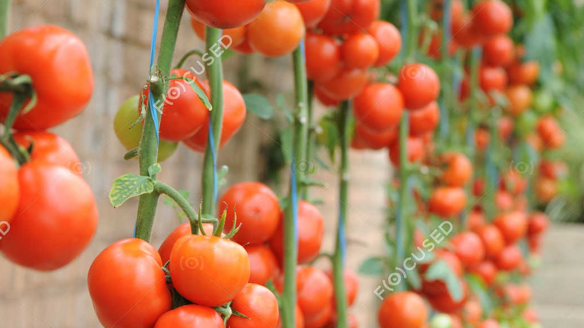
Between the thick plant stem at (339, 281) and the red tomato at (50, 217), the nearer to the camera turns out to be the red tomato.
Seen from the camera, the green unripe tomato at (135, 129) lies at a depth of 45.1 inches.
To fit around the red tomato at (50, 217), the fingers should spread 2.4 inches.
